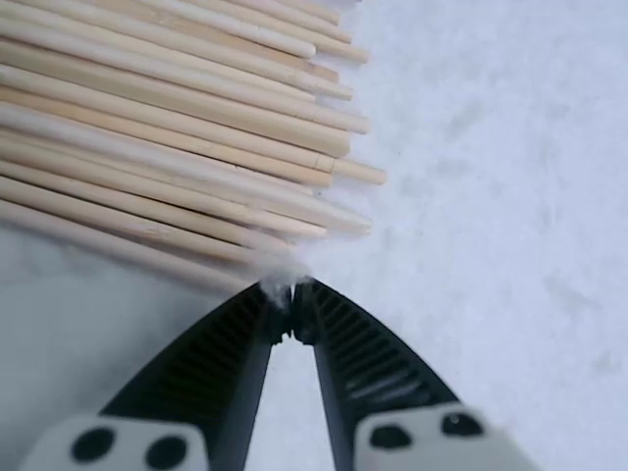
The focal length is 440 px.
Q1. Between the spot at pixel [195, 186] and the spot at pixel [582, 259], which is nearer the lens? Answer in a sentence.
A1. It's the spot at pixel [195, 186].

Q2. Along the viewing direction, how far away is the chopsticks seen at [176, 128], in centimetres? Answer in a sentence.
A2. I'd estimate 14.5 cm.

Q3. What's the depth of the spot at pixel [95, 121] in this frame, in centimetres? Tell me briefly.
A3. 14.1 cm.

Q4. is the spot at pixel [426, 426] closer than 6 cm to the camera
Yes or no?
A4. No.

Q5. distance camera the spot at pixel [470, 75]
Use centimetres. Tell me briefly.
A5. Maybe 17.7 cm.

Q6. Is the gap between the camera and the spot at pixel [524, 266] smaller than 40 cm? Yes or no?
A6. Yes.

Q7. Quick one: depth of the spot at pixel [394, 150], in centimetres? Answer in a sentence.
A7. It's about 16.4 cm away.

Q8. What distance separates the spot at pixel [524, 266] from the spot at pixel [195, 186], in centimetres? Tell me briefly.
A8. Best guess: 12.3 cm.

